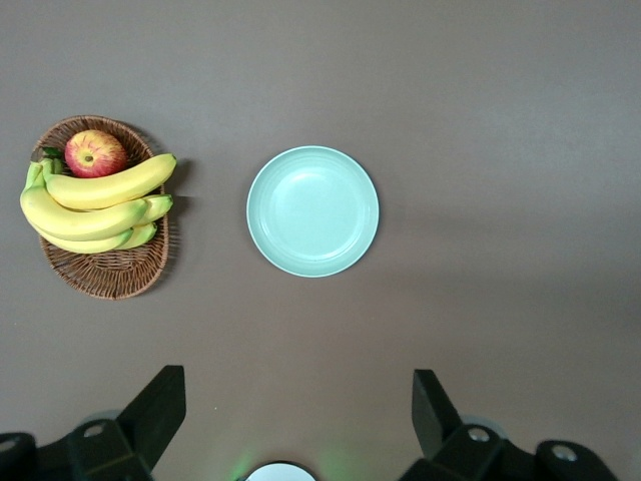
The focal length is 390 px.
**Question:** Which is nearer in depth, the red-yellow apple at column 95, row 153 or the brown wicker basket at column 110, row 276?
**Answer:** the red-yellow apple

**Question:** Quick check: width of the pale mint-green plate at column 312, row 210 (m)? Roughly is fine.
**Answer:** about 0.20 m

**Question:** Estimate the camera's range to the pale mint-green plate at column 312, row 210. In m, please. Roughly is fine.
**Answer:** about 0.60 m

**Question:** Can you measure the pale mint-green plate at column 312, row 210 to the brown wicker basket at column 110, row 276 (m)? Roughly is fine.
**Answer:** about 0.35 m

